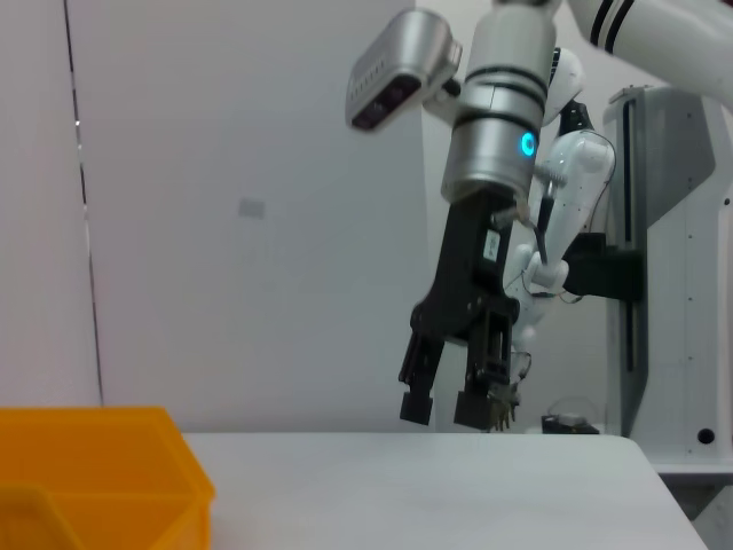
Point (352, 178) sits 0.8 metres from the camera.
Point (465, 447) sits 0.7 metres from the camera.
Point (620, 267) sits 1.9 metres from the camera.
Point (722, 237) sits 1.8 metres from the camera.
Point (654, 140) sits 1.8 metres from the camera.
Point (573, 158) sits 1.8 metres from the camera.
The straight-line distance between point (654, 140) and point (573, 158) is 0.2 metres.
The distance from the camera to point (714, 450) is 1.9 metres.
